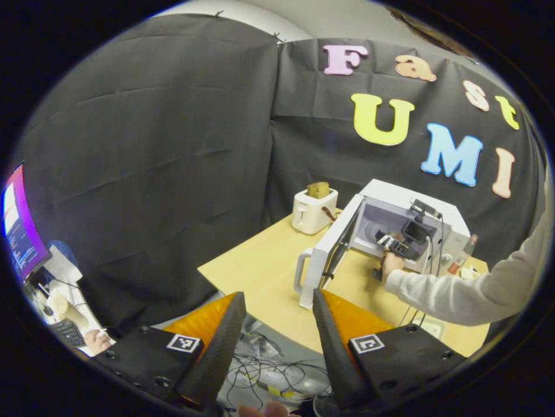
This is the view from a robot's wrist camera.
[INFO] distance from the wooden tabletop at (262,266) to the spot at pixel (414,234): 20 inches
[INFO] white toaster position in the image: (313,209)
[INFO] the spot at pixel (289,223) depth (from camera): 35 inches
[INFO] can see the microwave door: 1
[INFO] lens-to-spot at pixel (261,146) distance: 42 inches
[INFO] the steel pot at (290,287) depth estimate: no steel pot in view
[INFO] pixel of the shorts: shorts not visible
